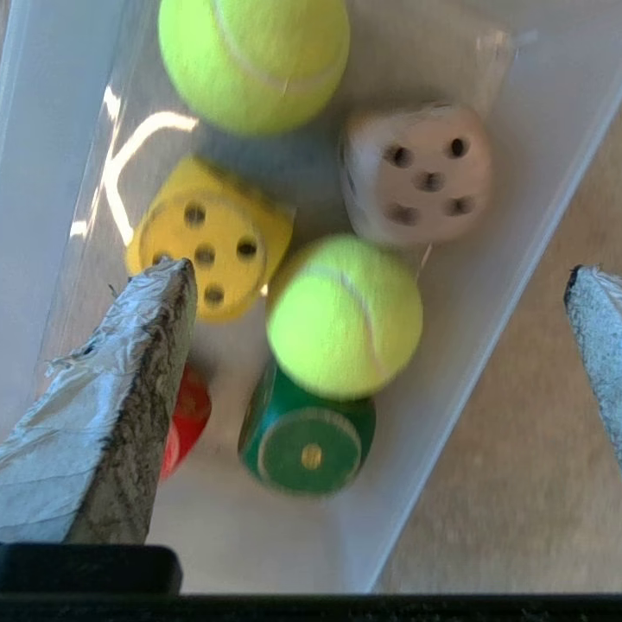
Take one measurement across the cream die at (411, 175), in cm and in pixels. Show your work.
Real size ≈ 5.9 cm
Endpoints: (343, 181), (492, 168)
Size in pixels = sqrt((492 - 343)^2 + (181 - 168)^2) = 150 px
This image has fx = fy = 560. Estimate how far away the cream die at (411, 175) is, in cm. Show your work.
Distance = focal length * real size / size in pixels = 560 * 5.9 / 150 = 22.0 cm
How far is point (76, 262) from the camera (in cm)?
24.4
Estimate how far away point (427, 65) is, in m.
0.234
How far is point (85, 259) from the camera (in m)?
0.243
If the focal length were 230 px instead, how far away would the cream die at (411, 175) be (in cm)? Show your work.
Distance = focal length * real size / size in pixels = 230 * 5.9 / 150 = 9.0 cm
